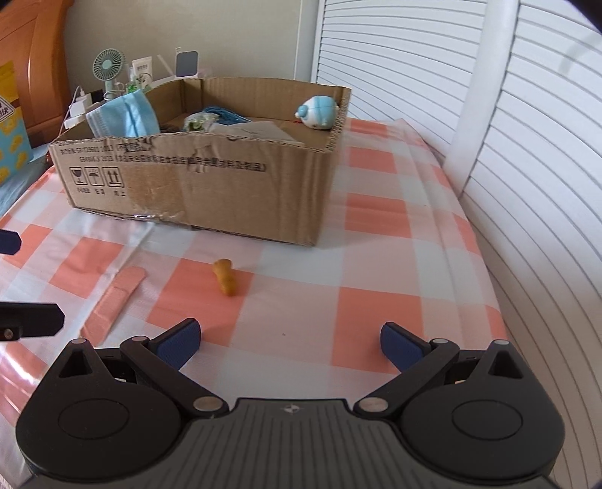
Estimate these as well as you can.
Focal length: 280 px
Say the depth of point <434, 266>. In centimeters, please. 19.1 cm or so.
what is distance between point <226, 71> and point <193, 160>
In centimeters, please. The distance is about 90.2 cm.
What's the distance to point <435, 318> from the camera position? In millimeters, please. Somewhere near 158 mm.
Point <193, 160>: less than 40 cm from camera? Yes.
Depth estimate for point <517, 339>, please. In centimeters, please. Maybe 24.0 cm.
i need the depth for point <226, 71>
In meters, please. I'd say 0.814 m.
